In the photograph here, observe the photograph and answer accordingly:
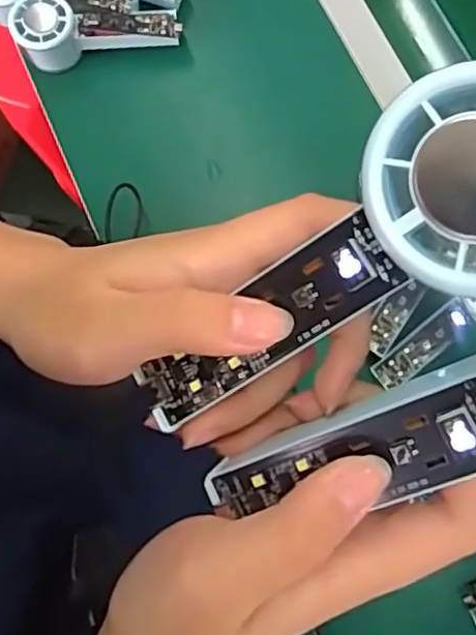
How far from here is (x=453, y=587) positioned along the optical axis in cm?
55.6

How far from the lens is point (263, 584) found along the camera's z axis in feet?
0.613

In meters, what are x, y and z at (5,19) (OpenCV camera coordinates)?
(-0.217, -0.278, 0.548)

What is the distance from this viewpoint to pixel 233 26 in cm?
60.3

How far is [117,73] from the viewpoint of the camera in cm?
62.5

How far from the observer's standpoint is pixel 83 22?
54.7 cm

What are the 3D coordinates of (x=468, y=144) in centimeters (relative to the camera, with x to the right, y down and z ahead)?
(5.7, -4.3, 14.5)

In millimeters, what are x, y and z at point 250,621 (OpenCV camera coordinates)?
(5, 80, 194)

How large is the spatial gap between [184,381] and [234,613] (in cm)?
6.4

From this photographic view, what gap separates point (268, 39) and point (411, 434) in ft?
1.707

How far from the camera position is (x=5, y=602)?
25.9 cm

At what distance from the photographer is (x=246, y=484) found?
21.3cm

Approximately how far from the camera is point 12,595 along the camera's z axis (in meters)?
0.263

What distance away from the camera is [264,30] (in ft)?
1.961
